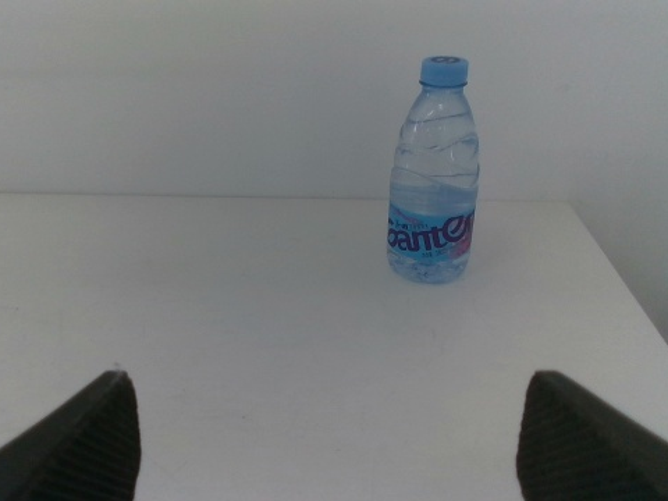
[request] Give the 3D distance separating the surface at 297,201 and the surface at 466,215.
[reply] Roughly 8.7 in in a straight line.
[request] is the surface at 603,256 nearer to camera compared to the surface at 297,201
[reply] Yes
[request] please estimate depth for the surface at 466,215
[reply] 18.5 in, roughly.
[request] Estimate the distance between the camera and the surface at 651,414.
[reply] It's 14.4 in away.
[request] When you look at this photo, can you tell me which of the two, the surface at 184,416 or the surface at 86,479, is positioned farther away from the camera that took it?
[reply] My answer is the surface at 184,416.
